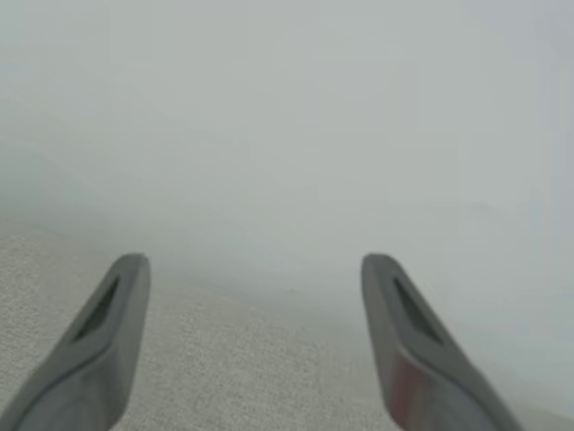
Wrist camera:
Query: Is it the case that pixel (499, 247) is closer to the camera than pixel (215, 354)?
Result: No.
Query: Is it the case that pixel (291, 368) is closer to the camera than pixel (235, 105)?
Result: Yes.
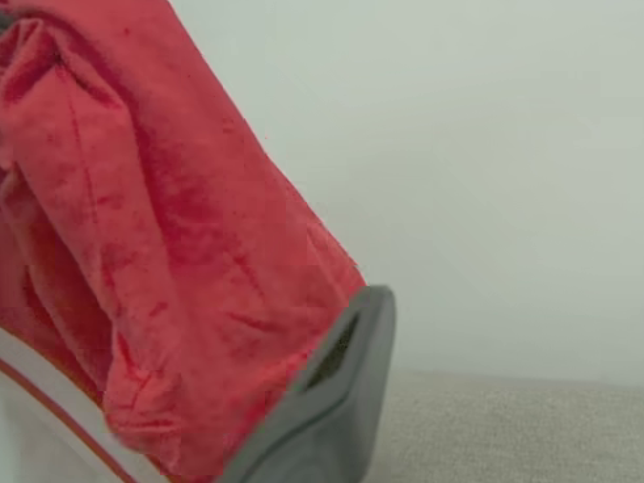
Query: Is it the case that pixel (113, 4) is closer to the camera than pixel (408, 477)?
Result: Yes.
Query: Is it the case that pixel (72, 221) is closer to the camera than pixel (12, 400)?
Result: Yes.
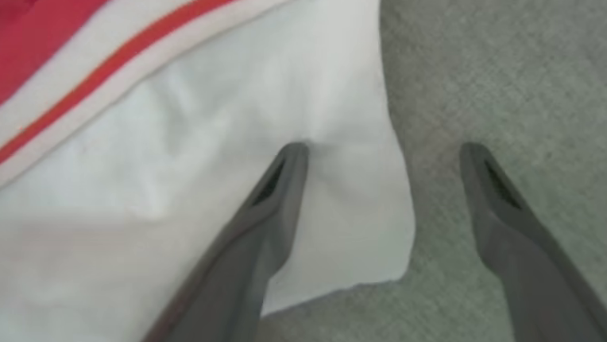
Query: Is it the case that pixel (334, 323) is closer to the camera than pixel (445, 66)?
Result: No.
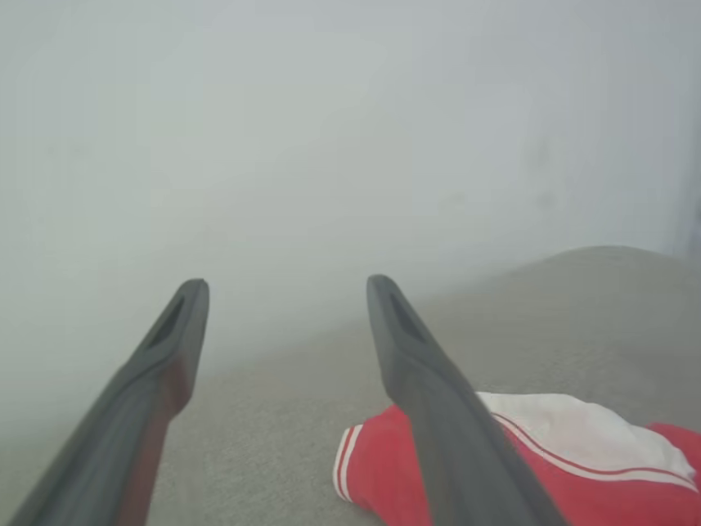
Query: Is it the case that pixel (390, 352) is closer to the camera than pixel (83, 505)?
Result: No.
